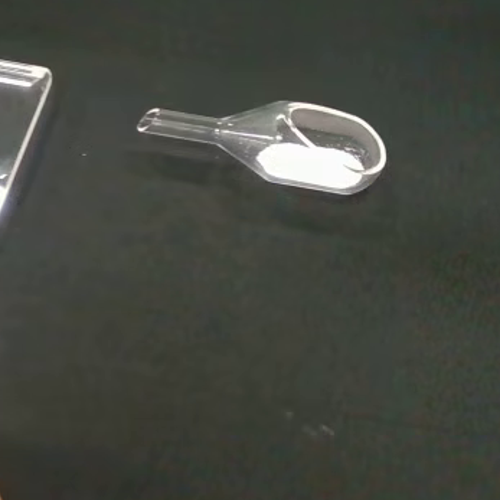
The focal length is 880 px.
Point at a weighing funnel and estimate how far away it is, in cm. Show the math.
Pixel: (281, 150)
Endpoints: (143, 118), (385, 159)
Apparent size = √((385 − 143)² + (159 − 118)²) = 245 px
True size ≈ 10.8 cm
Depth = focal length × true size ÷ apparent size = 880 × 10.8 ÷ 245 = 38.8 cm
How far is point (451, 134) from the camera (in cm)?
40.5
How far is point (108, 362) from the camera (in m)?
0.327
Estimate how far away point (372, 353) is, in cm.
33.3
